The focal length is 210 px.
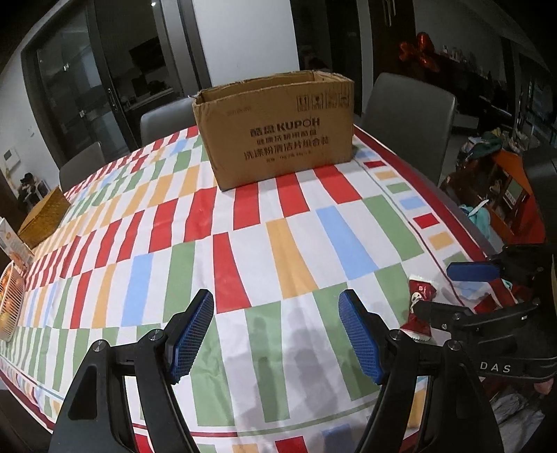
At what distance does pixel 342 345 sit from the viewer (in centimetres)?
16.6

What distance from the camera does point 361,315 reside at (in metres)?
0.089

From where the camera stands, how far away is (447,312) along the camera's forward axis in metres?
0.105

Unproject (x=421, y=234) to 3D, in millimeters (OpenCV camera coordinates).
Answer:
(187, -3, 230)

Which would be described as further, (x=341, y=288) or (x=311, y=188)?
(x=311, y=188)

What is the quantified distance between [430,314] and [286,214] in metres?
0.210

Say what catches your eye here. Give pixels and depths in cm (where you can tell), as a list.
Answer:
- white slatted tray [10,307]
- open cardboard box [274,128]: 27.4 cm
- woven basket [43,217]

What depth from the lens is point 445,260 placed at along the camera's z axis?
19.9 cm

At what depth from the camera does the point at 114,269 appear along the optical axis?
263mm

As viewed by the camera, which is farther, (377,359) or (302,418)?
(302,418)

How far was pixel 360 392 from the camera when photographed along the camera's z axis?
5.22 inches

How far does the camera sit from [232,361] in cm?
16.9

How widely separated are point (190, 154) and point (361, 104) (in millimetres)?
2742

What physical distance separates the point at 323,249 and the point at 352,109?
0.719 ft

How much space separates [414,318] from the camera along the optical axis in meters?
0.154

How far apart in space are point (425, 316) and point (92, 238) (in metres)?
0.541

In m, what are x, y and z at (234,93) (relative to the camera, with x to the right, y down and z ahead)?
(-0.078, -0.271, 0.334)

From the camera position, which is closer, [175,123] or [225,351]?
[225,351]
